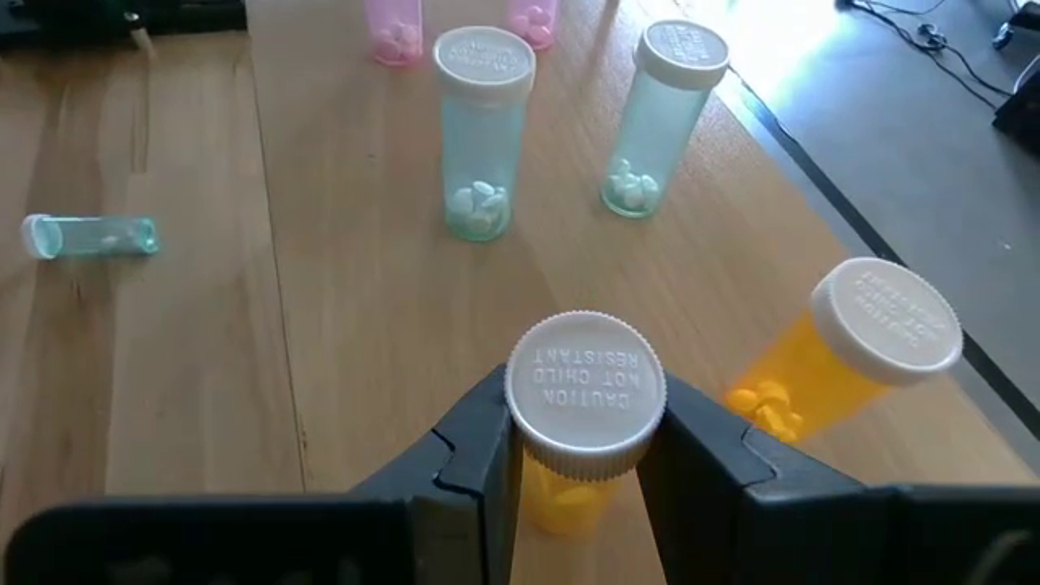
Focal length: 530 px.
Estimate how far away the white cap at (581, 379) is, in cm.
8.7
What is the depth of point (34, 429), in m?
0.261
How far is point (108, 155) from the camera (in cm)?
36.6
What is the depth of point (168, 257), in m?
0.326
